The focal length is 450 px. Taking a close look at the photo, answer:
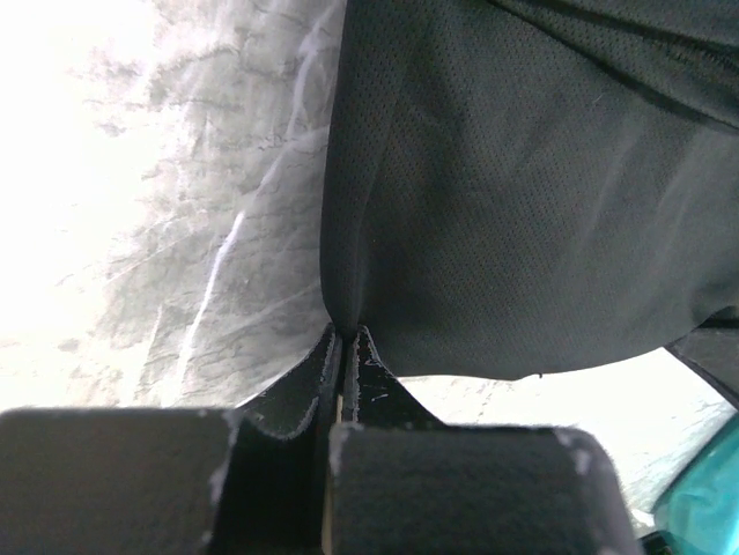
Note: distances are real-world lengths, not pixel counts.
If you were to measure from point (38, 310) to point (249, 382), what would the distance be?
0.064 meters

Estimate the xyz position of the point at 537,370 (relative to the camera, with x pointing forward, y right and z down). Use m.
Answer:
(0.191, 0.071, 0.039)

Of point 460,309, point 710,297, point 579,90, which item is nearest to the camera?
point 579,90

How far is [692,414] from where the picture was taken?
1.093ft

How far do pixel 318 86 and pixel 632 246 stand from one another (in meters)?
0.138

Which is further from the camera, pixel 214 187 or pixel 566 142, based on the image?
pixel 566 142

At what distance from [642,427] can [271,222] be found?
12.03 inches

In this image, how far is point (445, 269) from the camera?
147mm

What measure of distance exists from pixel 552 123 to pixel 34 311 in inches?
5.95

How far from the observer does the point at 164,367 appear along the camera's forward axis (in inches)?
5.30

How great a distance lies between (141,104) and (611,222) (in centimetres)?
15.7

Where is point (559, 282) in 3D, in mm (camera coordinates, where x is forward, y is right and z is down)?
(168, 70, 2)

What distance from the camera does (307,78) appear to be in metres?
0.109

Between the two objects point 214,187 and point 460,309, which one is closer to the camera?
point 214,187

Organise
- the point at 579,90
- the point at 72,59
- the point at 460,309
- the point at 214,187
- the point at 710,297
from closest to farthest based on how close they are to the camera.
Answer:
the point at 72,59, the point at 214,187, the point at 579,90, the point at 460,309, the point at 710,297

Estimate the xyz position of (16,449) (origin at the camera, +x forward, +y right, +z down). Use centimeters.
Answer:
(3.2, -2.5, 1.2)

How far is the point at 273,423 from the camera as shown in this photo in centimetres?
7.1

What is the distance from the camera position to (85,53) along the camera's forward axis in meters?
0.090

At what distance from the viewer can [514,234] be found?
5.91 inches

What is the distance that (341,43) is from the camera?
0.353ft

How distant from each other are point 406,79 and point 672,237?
142 mm

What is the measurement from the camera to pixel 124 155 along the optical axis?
10.2cm

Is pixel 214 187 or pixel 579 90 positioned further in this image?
pixel 579 90
